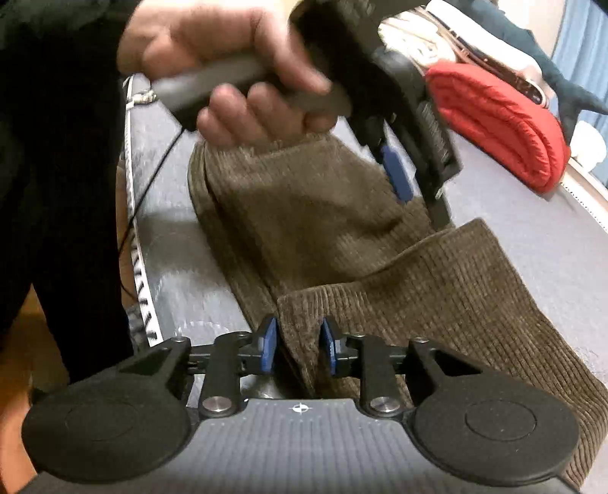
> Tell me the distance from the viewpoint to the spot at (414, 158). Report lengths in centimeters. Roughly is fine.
17 centimeters.
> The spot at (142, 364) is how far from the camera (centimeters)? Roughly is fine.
7 centimeters.
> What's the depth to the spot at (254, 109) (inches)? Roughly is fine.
6 inches.
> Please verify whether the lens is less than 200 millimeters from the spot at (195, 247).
No.
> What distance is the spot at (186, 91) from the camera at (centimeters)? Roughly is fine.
14 centimeters.
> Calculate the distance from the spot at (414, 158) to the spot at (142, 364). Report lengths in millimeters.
182 millimeters.
